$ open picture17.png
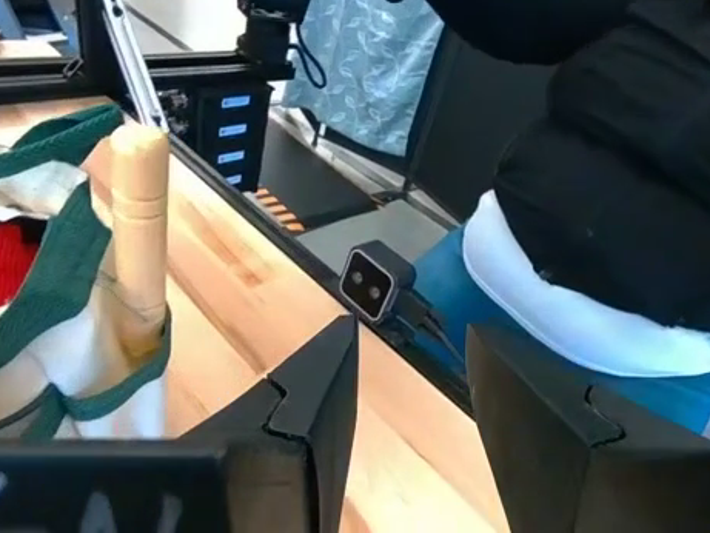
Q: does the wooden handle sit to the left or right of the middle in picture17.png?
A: Left.
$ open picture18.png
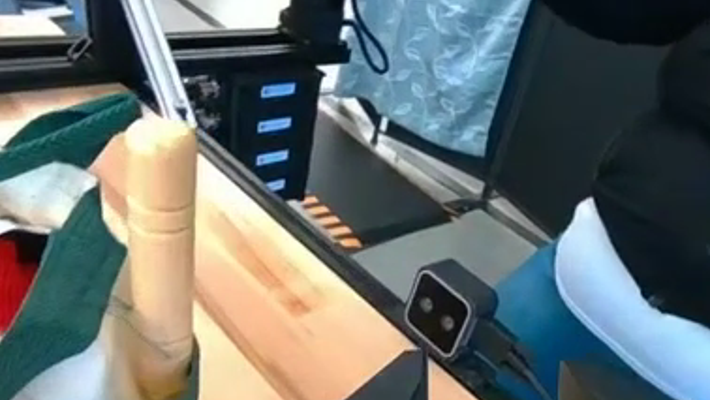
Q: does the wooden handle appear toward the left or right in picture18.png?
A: Left.
